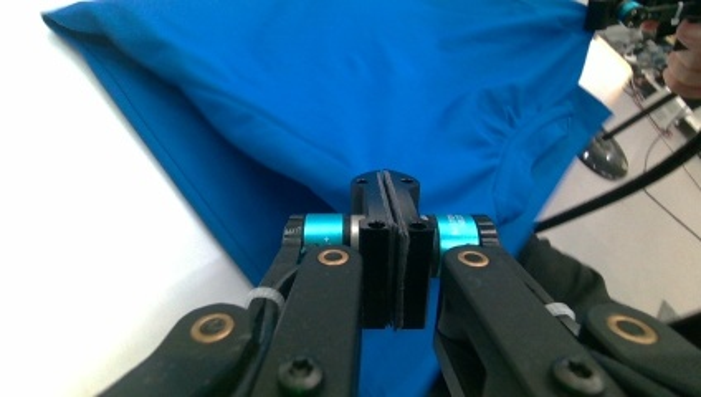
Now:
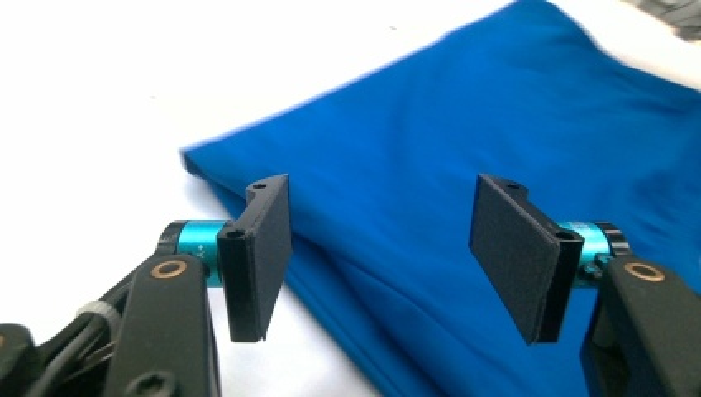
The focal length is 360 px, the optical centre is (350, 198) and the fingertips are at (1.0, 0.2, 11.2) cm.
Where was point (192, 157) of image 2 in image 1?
[61, 22]
